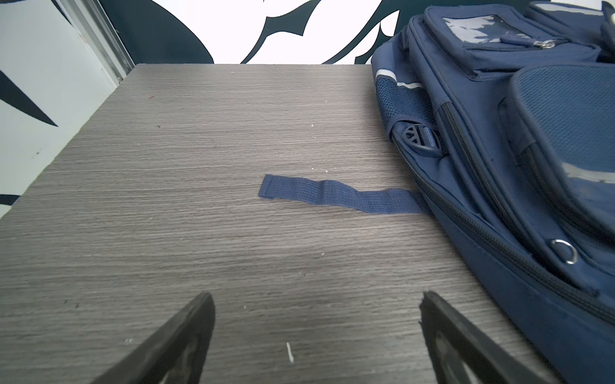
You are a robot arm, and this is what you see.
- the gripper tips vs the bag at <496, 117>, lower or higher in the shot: lower
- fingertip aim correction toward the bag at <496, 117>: 6.3 in to the right / 2.1 in up
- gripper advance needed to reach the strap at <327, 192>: 4.5 in
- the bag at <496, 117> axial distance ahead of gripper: 5.0 in
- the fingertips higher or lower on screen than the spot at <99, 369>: higher
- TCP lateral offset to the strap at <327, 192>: 0.6 in to the right
